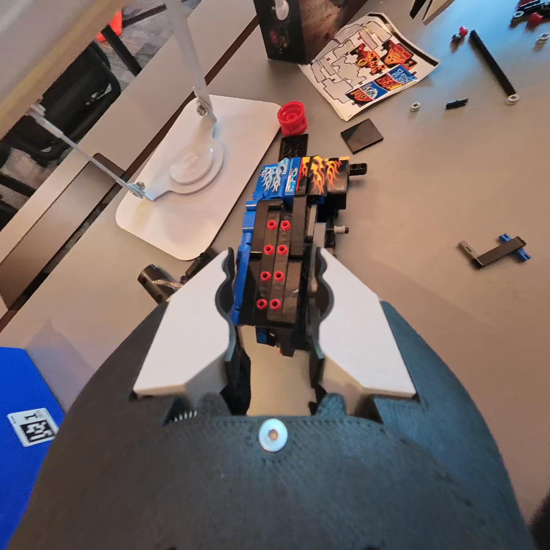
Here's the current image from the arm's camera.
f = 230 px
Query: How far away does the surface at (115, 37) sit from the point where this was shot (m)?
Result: Approximately 1.327 m.
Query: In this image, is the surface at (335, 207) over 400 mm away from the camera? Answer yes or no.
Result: No.
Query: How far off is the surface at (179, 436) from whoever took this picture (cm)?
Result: Approximately 4.9 cm.
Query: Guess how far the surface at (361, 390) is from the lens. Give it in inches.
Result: Approximately 2.4 in.
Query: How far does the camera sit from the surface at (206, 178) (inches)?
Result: Approximately 11.1 in.
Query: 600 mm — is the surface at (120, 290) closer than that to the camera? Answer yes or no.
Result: Yes.
